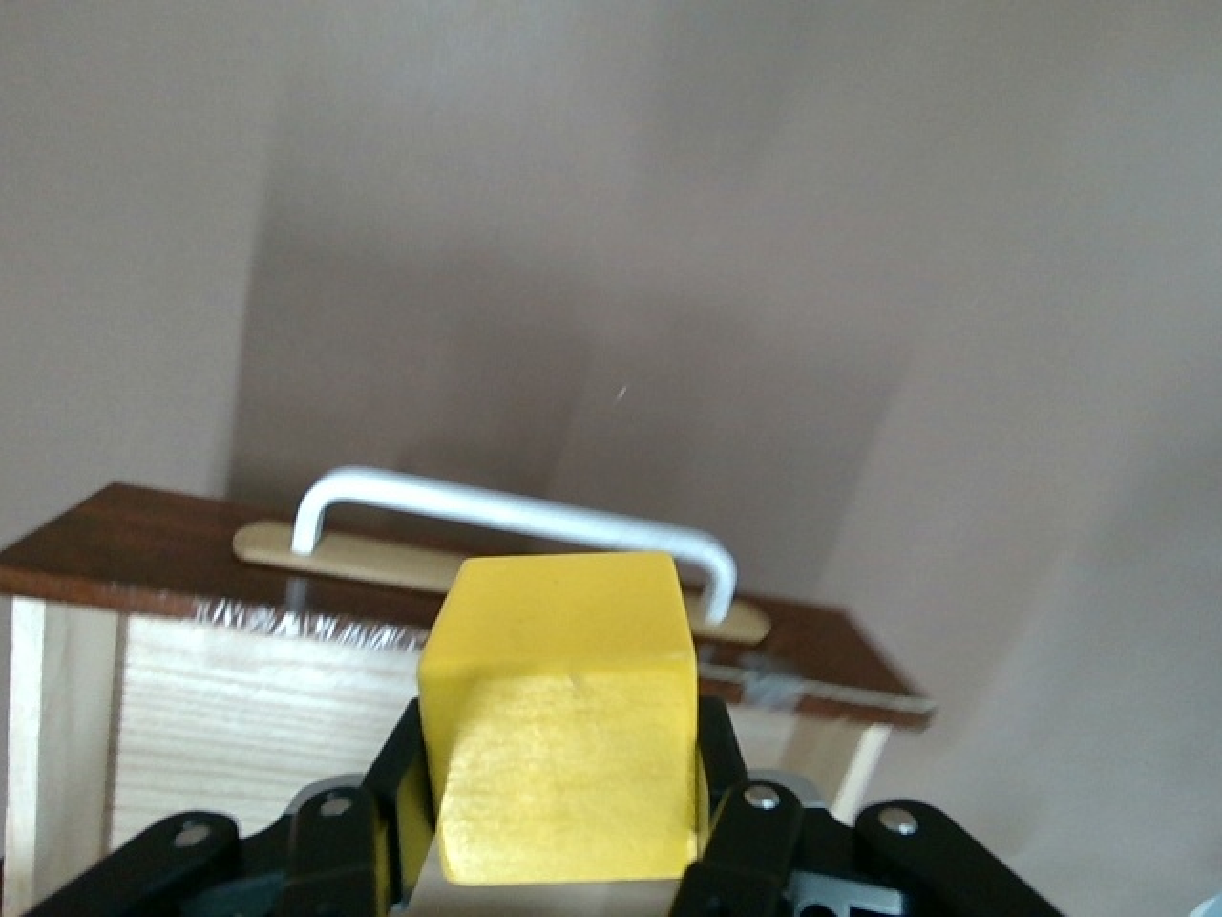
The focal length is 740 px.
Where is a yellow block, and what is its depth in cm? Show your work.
Pixel: (558, 663)
Edge pixels: (422, 723), (695, 714)
Apparent span = sqrt((695 - 422)^2 + (723 - 714)^2) = 273 px
Actual span: about 5.0 cm
Distance from the camera = focal length * actual span / apparent span = 740 * 5.0 / 273 = 13.6 cm
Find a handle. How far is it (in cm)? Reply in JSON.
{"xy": [417, 495], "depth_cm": 26.2}
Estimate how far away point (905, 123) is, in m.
0.372
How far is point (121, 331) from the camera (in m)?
0.365
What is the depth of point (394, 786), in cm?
12.2
